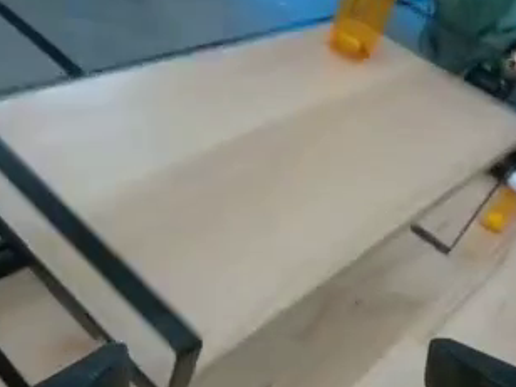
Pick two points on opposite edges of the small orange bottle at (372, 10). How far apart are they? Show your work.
Real size ≈ 3.9 cm
Endpoints: (342, 1), (390, 16)
Apparent size = sqrt((390 - 342)^2 + (16 - 1)^2) = 50 px
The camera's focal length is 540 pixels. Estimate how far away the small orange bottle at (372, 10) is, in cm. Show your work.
Distance from the camera = focal length * real size / apparent size = 540 * 3.9 / 50 = 42.1 cm
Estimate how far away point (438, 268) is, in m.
0.526
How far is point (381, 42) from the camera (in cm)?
48.6
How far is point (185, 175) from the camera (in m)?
0.290
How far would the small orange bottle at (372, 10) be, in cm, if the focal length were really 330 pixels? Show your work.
Distance from the camera = focal length * real size / apparent size = 330 * 3.9 / 50 = 25.7 cm
